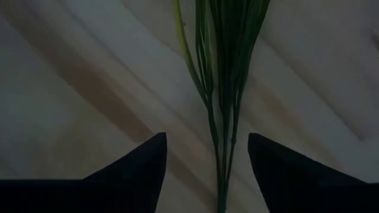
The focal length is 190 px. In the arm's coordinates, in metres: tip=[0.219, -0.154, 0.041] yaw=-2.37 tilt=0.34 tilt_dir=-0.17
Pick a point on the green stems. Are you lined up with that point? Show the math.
Green stems: pixel (222, 89)
Spot straight below the gripper: (216, 124)
Gap right in the image ≈ 0.004 m
Gap up in the image ≈ 0.030 m
Image right, in the arm's axes = (cos(yaw), sin(yaw)) = (cos(-2.37), sin(-2.37)) = (-0.717, -0.697)
Image up, in the arm's axes = (-sin(yaw), cos(yaw)) = (0.697, -0.717)
Move = gap right · image right + gap up · image up = 0.004 · (-0.717, -0.697) + 0.030 · (0.697, -0.717) = (0.018, -0.024) m
Target = tip + move = (0.219, -0.154) + (0.018, -0.024) = (0.237, -0.178) m
Distance to move = √(0.018² + (-0.024)²) = 0.030 m
Lined up (within 0.02 m)? 0.030 ≥ 0.02, so no
